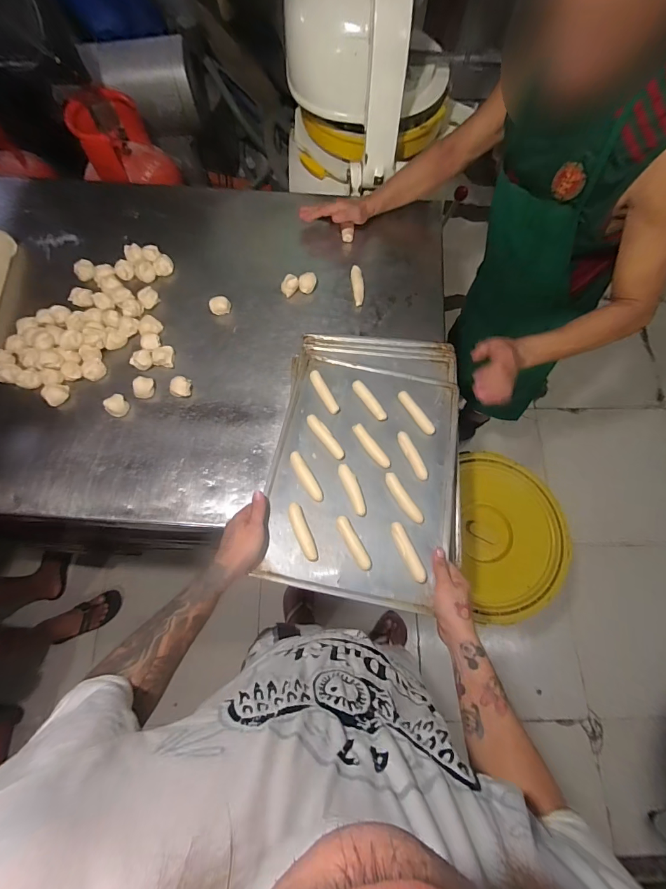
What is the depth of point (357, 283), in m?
0.87
